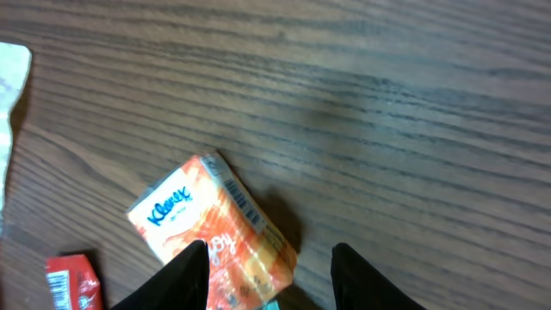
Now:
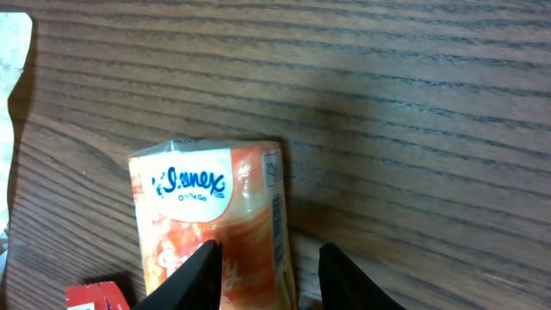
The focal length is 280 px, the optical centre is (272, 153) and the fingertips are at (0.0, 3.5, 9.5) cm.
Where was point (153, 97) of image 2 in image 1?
[121, 121]
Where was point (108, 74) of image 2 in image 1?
[87, 100]
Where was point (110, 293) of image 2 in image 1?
[81, 263]
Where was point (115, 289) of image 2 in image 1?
[85, 261]
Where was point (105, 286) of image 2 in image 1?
[77, 258]
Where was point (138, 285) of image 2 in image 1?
[103, 260]
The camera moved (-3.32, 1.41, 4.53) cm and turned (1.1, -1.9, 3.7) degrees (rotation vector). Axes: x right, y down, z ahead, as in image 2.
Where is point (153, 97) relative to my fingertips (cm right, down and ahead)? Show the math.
Same point in image 1: (121, 121)
Lens distortion: small
Without the rotation = (121, 121) rotated by (-1.1, 1.9, -3.7) degrees = (131, 136)
Parallax in y = 136 - 97 = 39 px
Pixels from centre = 136 - 153 = -17 px
Depth = (focal length × move down - pixels from centre × move ahead) / parallax = (280 × 1.41 - (-17) × 4.53) / 39 = (394.8 - (-77.01)) / 39 = 471.81 / 39 = 12.1 cm
Right of the camera = (x - centre x) × depth / focal length = (153 - 272) × 12.1 / 280 = -5.1 cm
Down from the camera = (y - centre y) × depth / focal length = (97 - 153) × 12.1 / 280 = -2.4 cm
From the fingertips = (right, down, depth) - fingertips = (-5.1, -2.4, 12.1) - (0.0, 3.5, 9.5) = (-5.1, -5.9, 2.6) cm
Would the fingertips close on that exact spot? no
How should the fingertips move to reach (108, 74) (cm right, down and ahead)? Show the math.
Same point in image 1: (87, 100)
Lens distortion: small
Without the rotation = (87, 100) rotated by (-1.1, 1.9, -3.7) degrees = (98, 118)
Parallax in y = 118 - 74 = 44 px
Pixels from centre = 118 - 153 = -35 px
Depth = (focal length × move down - pixels from centre × move ahead) / parallax = (280 × 1.41 - (-35) × 4.53) / 44 = (394.8 - (-158.55)) / 44 = 553.35 / 44 = 12.6 cm
Right of the camera = (x - centre x) × depth / focal length = (108 - 272) × 12.6 / 280 = -7.4 cm
Down from the camera = (y - centre y) × depth / focal length = (74 - 153) × 12.6 / 280 = -3.6 cm
From the fingertips = (right, down, depth) - fingertips = (-7.4, -3.6, 12.6) - (0.0, 3.5, 9.5) = (-7.4, -7.1, 3.1) cm
Would the fingertips close on that exact spot? no
